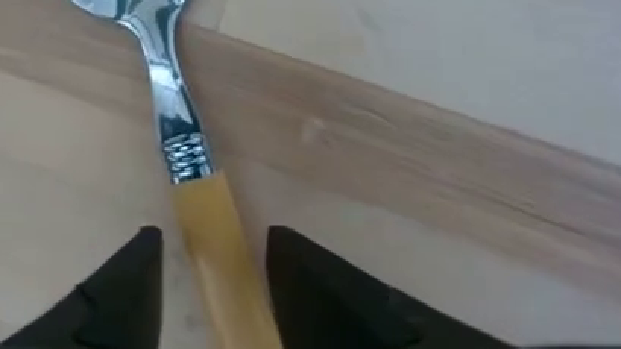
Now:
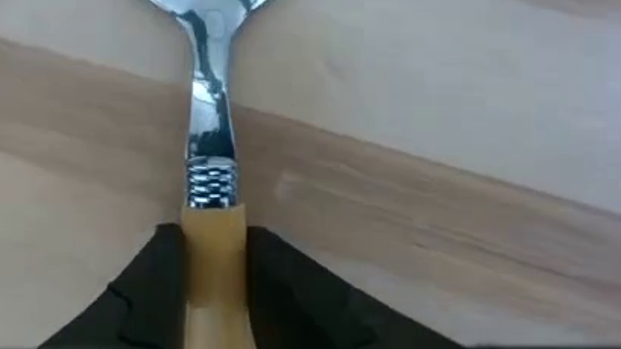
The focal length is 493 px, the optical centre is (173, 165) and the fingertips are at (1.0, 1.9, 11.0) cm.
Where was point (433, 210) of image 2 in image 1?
[456, 161]
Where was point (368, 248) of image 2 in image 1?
[392, 195]
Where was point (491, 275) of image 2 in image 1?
[516, 228]
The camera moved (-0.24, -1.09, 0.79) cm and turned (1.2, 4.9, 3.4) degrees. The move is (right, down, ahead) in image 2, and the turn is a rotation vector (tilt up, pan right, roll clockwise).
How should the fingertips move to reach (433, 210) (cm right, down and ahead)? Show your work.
Same point in image 1: (456, 161)
Lens distortion: small
Without the rotation = (456, 161) rotated by (-1.2, -4.9, -3.4) degrees = (402, 156)
Disparity in y = 156 − 210 = -54 px
Pixels from centre = 156 − 165 = -9 px
Depth = (focal length × move down − pixels from centre × move ahead) ÷ disparity = (493 × (-1.09) − (-9) × 0.79) ÷ (-54) = (-537.37 − (-7.11)) ÷ (-54) = -530.26 ÷ (-54) = 9.8 cm
Right of the camera = (x − centre x) × depth ÷ focal length = (433 − 173) × 9.8 ÷ 493 = 5.2 cm
Down from the camera = (y − centre y) × depth ÷ focal length = (210 − 165) × 9.8 ÷ 493 = 0.9 cm
From the fingertips = (right, down, depth) − fingertips = (5.2, 0.9, 9.8) − (1.0, 1.9, 11.0) = (4.2, -1.0, -1.2) cm
Is that point where the fingertips would close? maybe
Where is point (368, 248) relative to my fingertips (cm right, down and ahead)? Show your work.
Same point in image 1: (392, 195)
Lens distortion: small
Without the rotation = (392, 195) rotated by (-1.2, -4.9, -3.4) degrees = (345, 193)
Disparity in y = 193 − 248 = -55 px
Pixels from centre = 193 − 165 = 28 px
Depth = (focal length × move down − pixels from centre × move ahead) ÷ disparity = (493 × (-1.09) − 28 × 0.79) ÷ (-55) = (-537.37 − 22.12) ÷ (-55) = -559.49 ÷ (-55) = 10.2 cm
Right of the camera = (x − centre x) × depth ÷ focal length = (368 − 173) × 10.2 ÷ 493 = 4.0 cm
Down from the camera = (y − centre y) × depth ÷ focal length = (248 − 165) × 10.2 ÷ 493 = 1.7 cm
From the fingertips = (right, down, depth) − fingertips = (4.0, 1.7, 10.2) − (1.0, 1.9, 11.0) = (3.0, -0.2, -0.8) cm
Is that point where the fingertips would close? maybe
